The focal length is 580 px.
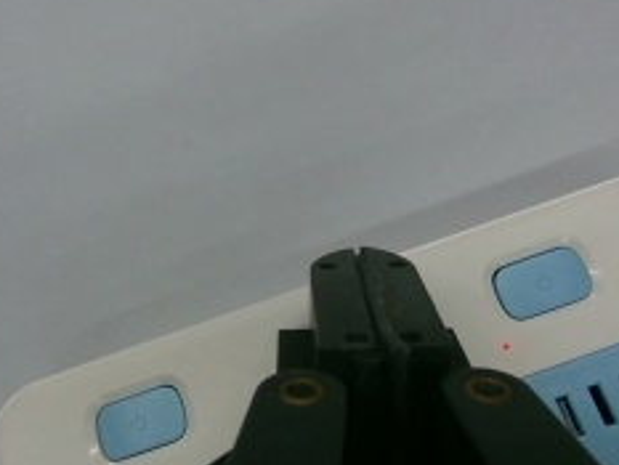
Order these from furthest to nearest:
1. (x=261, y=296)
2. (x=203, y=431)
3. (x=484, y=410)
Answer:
(x=261, y=296), (x=203, y=431), (x=484, y=410)

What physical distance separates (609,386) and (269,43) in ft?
0.431

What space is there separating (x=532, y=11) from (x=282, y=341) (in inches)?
5.10

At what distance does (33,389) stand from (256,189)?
2.95 inches

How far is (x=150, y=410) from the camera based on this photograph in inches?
4.44

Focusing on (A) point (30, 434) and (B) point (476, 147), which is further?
(B) point (476, 147)

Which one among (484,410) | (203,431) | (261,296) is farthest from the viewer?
(261,296)

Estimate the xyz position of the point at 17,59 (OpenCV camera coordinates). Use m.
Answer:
(-0.094, -0.055, 0.187)

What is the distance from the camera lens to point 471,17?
0.172 m

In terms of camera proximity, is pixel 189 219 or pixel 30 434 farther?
pixel 189 219

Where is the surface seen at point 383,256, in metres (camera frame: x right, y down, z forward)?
(0.013, 0.004, 0.100)

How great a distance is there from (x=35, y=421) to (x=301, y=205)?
8.2 centimetres

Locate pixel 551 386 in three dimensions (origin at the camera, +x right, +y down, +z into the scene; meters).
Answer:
(0.045, 0.029, 0.105)

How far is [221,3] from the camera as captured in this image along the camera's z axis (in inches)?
7.30

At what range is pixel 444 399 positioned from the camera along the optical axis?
0.070 m

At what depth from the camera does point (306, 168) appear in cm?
16.1

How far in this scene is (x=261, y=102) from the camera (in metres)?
0.171

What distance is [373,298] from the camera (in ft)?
0.292

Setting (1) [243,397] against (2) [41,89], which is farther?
(2) [41,89]

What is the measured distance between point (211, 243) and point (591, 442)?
0.101m

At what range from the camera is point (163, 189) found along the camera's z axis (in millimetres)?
164

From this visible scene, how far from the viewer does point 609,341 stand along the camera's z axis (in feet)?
0.350

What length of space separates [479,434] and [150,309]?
109 millimetres
